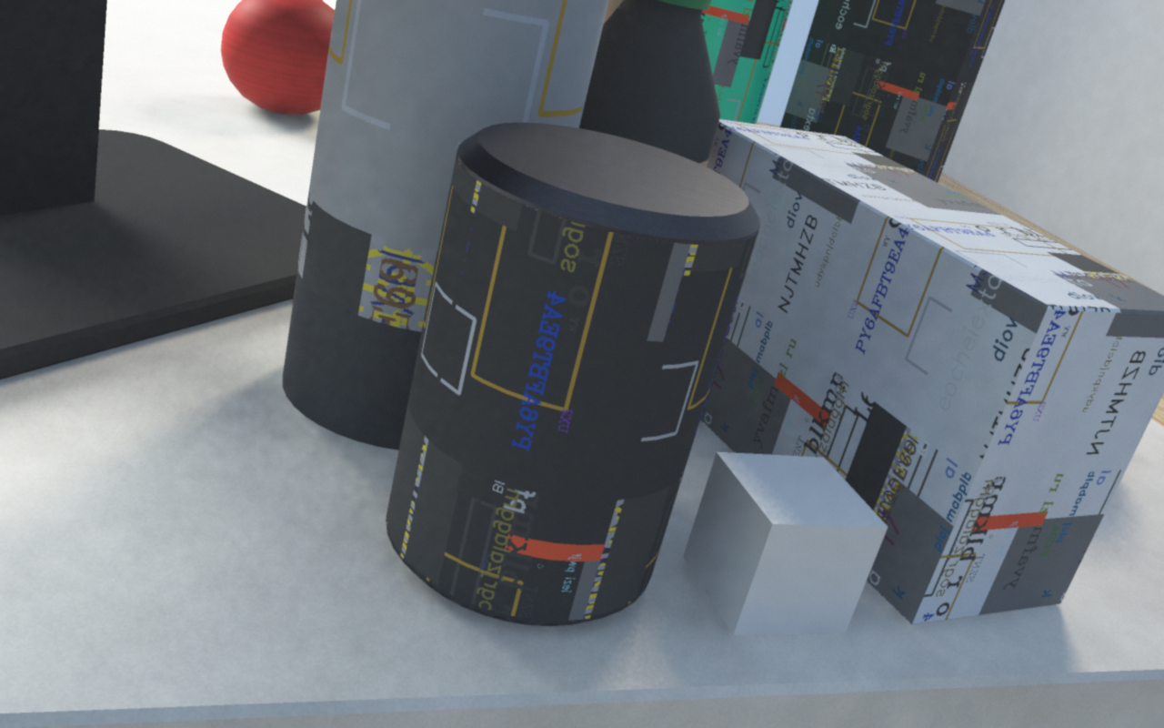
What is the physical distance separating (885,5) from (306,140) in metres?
0.322

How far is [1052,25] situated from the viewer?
4.892 meters

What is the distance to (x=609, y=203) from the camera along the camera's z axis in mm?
242

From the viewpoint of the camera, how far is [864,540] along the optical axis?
302 millimetres

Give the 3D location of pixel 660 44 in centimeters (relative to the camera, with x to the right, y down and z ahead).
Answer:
(2.5, -10.4, 37.2)

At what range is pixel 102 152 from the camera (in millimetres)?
502

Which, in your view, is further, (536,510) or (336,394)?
(336,394)

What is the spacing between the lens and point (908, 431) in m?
0.329

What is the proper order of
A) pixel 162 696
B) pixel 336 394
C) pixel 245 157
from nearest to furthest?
pixel 162 696 → pixel 336 394 → pixel 245 157

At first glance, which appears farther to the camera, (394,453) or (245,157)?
(245,157)

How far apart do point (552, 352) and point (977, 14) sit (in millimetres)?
440

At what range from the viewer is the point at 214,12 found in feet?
2.909

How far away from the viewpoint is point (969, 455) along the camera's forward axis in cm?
30.9

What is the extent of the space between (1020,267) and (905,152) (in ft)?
1.086

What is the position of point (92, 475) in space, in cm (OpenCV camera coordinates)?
(-12.8, 2.9, 30.1)

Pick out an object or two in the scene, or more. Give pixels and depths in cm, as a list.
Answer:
- cube (782, 544): 29.4 cm
- box (933, 369): 32.1 cm

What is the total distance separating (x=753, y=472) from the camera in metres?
0.313

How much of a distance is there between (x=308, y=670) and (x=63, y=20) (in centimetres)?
27.1
